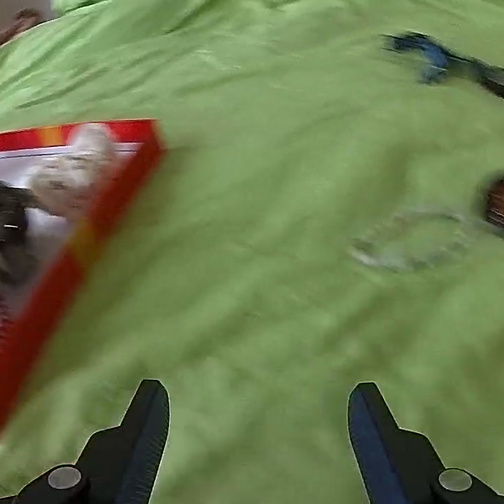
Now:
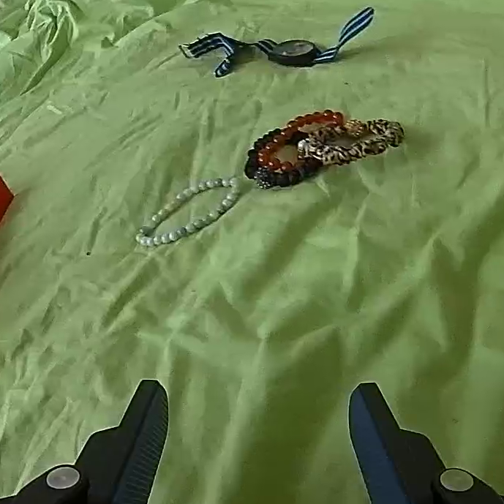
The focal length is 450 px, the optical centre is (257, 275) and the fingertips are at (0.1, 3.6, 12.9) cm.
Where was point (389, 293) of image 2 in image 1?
out of view
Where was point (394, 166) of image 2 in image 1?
out of view
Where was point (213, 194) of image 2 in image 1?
[443, 226]
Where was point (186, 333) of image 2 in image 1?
[434, 392]
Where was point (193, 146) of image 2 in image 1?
[408, 159]
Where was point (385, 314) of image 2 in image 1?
out of view
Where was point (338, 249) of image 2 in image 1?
out of view
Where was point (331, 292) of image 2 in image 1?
out of view
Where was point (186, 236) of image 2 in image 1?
[417, 269]
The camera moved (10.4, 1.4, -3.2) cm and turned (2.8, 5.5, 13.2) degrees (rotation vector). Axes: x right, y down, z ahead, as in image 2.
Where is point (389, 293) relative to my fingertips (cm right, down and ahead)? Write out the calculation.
Same point in image 1: out of view, so can't triangulate
Estimated depth: about 19.0 cm
Right of the camera = (x - centre x) * depth / focal length = (389 - 257) * 19.0 / 450 = 5.6 cm
Down from the camera = (y - centre y) * depth / focal length = (293 - 275) * 19.0 / 450 = 0.8 cm
Offset = (right, down, depth) - fingertips = (5.6, 0.8, 19.0) - (0.1, 3.6, 12.9) = (5.5, -2.8, 6.1) cm
Between the fingers? no
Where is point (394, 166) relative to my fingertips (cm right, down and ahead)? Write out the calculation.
Same point in image 1: out of view, so can't triangulate
Estimated depth: about 24.7 cm
Right of the camera: about 7.9 cm
Down from the camera: about -6.3 cm
Offset = (right, down, depth) - fingertips = (7.9, -6.3, 24.7) - (0.1, 3.6, 12.9) = (7.8, -9.9, 11.8) cm
Between the fingers? no
